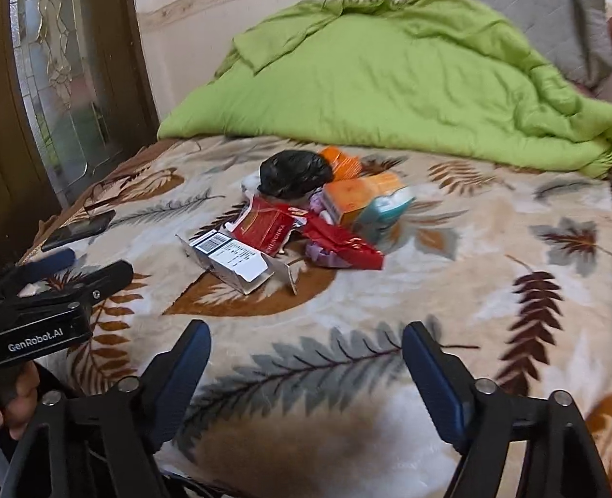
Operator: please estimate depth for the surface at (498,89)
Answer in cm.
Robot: 52.0 cm
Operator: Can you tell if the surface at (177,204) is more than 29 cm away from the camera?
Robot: yep
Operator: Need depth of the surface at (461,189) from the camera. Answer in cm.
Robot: 40.7 cm
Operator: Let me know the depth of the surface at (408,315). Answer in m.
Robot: 0.236 m
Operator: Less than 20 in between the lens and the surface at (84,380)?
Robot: yep
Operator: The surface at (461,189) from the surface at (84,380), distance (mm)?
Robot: 548 mm
